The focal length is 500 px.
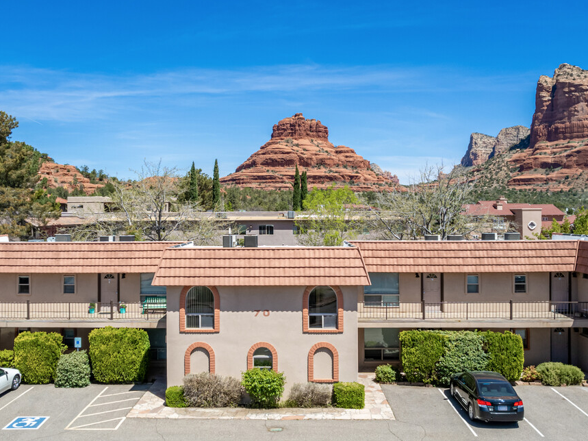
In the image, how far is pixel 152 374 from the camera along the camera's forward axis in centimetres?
2177

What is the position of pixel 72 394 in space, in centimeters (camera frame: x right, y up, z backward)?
(-871, -684, -1933)

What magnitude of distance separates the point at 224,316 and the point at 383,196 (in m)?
28.3

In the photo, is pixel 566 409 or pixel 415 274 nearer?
pixel 566 409

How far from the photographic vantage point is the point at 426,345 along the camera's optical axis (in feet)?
65.9

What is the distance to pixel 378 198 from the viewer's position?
43.3m

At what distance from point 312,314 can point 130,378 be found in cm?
797

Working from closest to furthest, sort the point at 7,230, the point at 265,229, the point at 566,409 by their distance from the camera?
the point at 566,409 < the point at 7,230 < the point at 265,229

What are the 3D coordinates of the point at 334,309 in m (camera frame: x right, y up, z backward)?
(1.53, -3.40, -18.94)

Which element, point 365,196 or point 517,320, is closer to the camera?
point 517,320

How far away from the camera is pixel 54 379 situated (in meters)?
20.3

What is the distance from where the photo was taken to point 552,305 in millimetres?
22279

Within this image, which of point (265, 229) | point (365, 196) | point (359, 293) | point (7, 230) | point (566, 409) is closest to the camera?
point (566, 409)

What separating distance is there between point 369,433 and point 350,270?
5.58 metres

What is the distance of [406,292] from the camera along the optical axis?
22279mm

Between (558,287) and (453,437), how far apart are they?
10.1 metres

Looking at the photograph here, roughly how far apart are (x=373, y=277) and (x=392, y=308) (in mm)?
1550

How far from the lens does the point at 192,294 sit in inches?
741

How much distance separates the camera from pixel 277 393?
17855 millimetres

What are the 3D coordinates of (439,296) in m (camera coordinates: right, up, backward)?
(6.47, -3.38, -22.41)

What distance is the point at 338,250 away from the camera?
1919 cm

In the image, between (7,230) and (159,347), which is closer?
(159,347)

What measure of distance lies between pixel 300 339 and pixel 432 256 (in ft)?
23.2
